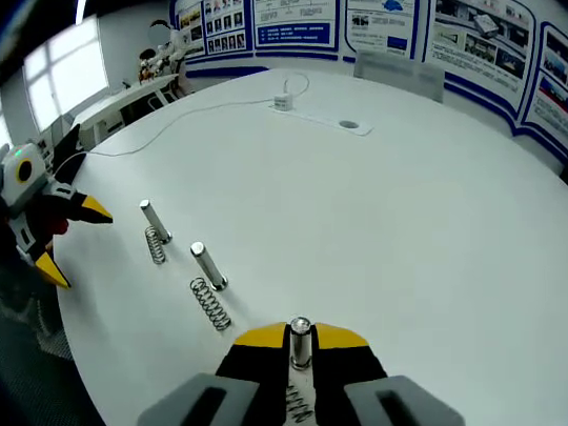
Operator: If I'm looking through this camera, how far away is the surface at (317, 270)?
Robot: It's roughly 0.197 m from the lens.
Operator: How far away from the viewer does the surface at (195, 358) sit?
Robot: It's roughly 0.143 m from the lens.
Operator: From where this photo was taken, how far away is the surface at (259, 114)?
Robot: 0.484 m, roughly.
